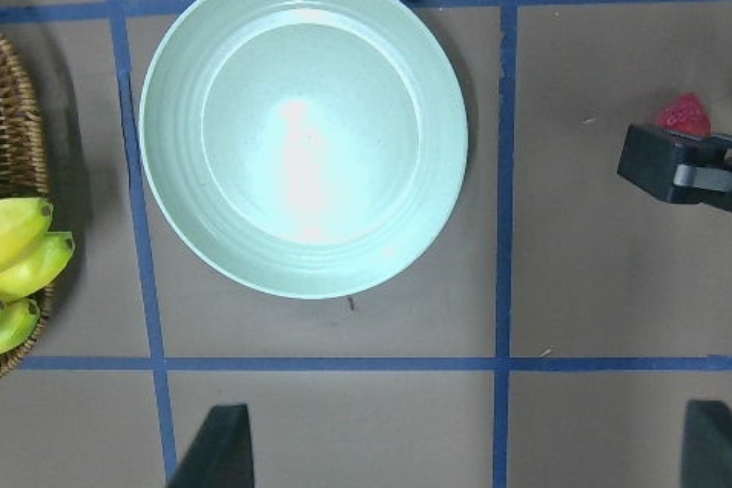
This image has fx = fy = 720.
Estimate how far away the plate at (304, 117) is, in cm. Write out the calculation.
Actual size ~ 19.5 cm
Edges: (140, 132), (465, 132)
Apparent size = 465 - 140 = 325 px
Distance = focal length * actual size / apparent size = 720 * 19.5 / 325 = 43.2 cm
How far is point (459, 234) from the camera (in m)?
0.464
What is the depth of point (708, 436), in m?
0.131
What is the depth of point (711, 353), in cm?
47.9
